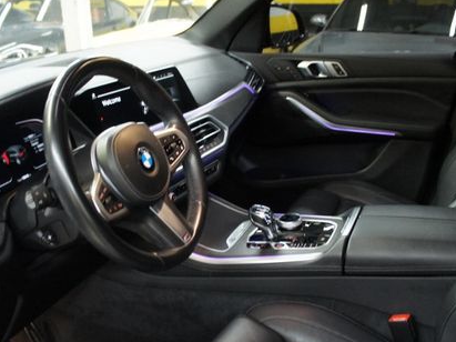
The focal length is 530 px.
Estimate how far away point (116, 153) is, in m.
0.870
